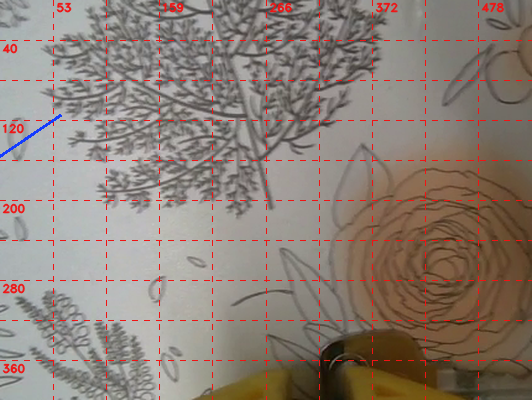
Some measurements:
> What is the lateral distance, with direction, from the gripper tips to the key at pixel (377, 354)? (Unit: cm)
1 cm right
